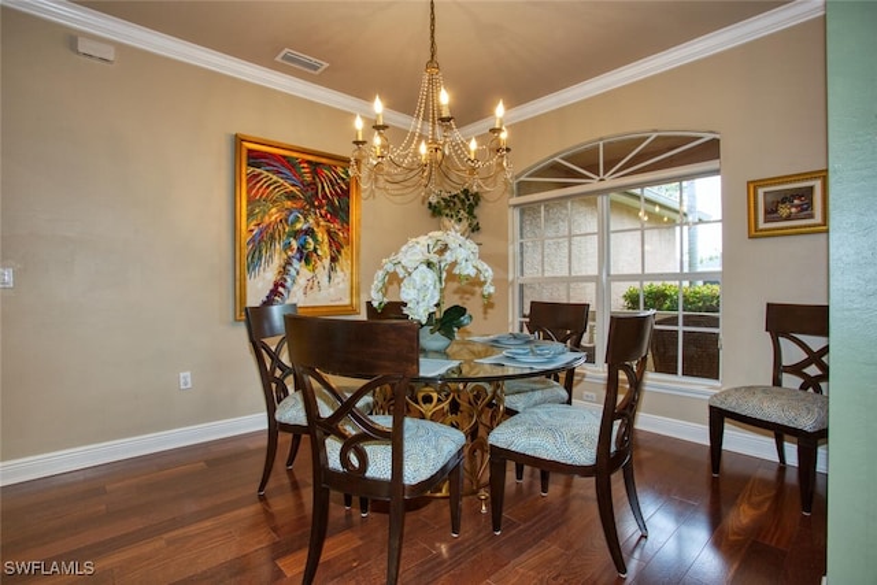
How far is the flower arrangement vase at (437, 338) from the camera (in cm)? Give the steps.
Endpoints: (419, 341), (452, 341)
Physical size ≈ 15.7 cm
Apparent size = 452 − 419 = 33 px
Focal length ≈ 440 px
Depth = focal length × physical size / apparent size = 440 × 15.7 / 33 = 209.3 cm
